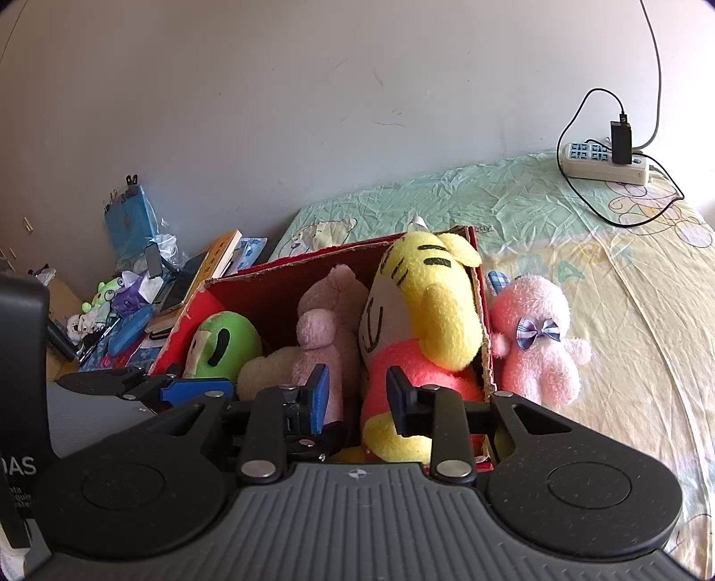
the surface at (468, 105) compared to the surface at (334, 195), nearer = surface at (468, 105)
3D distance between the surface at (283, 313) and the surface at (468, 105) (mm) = 513
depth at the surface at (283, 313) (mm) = 358
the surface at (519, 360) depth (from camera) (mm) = 246
